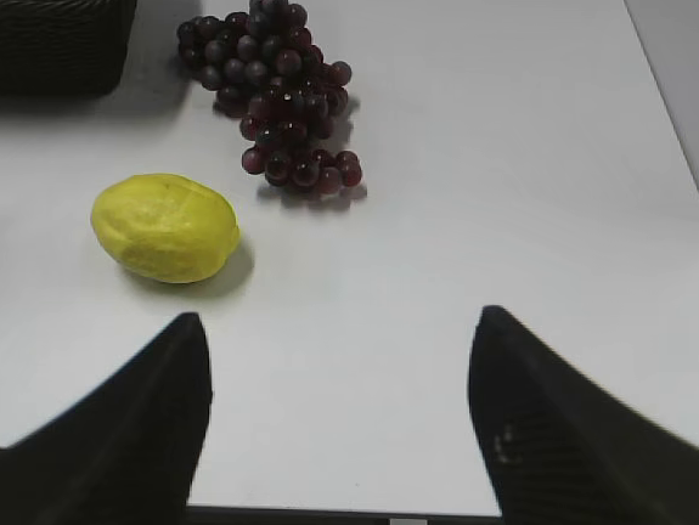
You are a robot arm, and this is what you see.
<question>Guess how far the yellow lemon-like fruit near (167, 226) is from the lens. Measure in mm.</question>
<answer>347</answer>
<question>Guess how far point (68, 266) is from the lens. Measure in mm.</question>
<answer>400</answer>
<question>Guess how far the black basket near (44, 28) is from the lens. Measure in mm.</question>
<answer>407</answer>
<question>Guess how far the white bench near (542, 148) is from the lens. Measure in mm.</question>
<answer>482</answer>
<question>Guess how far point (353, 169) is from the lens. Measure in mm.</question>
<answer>420</answer>
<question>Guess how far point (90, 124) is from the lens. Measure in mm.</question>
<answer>477</answer>
